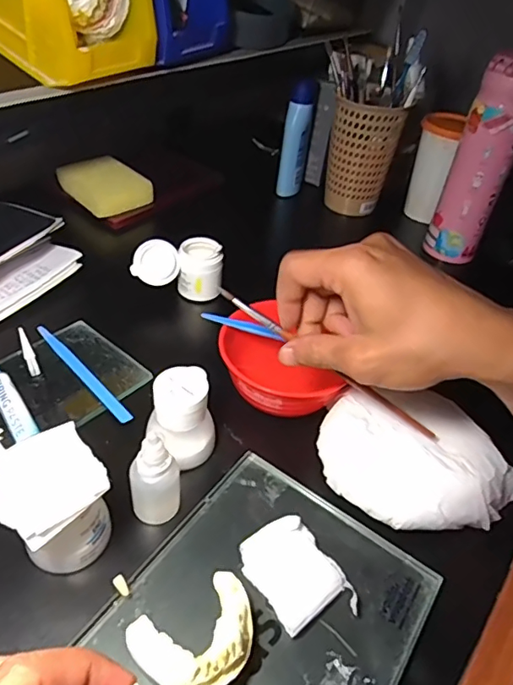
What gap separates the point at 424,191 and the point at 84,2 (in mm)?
456

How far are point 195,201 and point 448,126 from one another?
346 mm

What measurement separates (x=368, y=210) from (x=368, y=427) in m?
0.406

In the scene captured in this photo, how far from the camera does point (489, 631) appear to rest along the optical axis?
12.40 inches

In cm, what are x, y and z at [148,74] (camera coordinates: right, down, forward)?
(-10.4, -25.8, 49.6)

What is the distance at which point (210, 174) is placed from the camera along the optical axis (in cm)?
74.5

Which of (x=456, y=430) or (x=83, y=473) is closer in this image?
(x=83, y=473)

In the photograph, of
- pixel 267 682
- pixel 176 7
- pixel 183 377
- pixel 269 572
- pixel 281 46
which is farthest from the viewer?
pixel 281 46

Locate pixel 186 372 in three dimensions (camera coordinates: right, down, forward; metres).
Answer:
(-0.049, 0.021, 0.364)

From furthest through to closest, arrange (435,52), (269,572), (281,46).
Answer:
(435,52) > (281,46) > (269,572)

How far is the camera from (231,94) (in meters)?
0.791

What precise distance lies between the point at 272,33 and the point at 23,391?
1.644ft

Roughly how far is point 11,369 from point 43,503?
0.180m

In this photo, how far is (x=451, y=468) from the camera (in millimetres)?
348

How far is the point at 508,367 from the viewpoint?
0.273m

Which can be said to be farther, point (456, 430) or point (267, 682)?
point (456, 430)

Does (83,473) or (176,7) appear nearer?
(83,473)

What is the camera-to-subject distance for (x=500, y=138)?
1.743 feet

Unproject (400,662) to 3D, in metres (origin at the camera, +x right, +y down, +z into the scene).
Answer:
(0.080, 0.178, 0.295)

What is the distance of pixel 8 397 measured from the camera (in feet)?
1.264

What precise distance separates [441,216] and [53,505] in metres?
0.524

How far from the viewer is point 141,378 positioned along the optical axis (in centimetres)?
43.9

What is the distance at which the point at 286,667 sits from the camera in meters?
0.282
